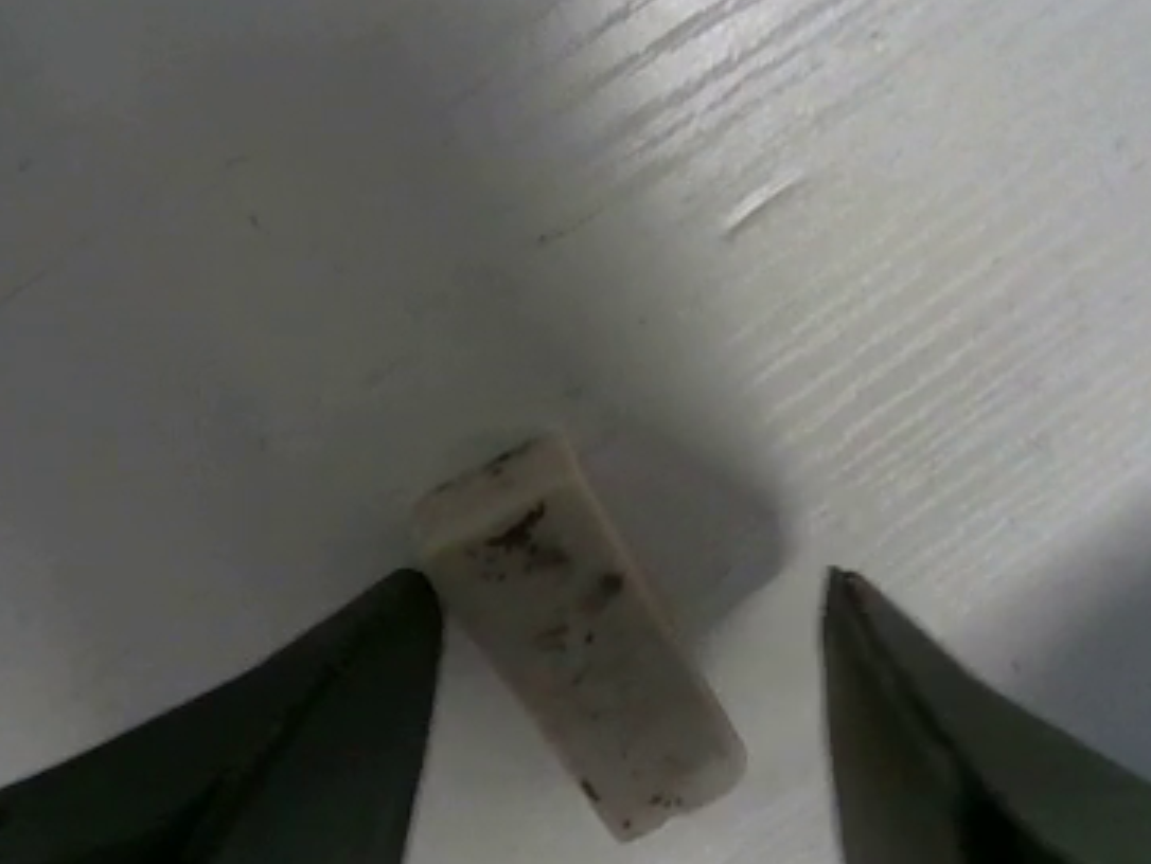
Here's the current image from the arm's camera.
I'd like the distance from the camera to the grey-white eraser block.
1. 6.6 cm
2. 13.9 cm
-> 2. 13.9 cm
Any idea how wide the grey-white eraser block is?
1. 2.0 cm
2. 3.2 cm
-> 1. 2.0 cm
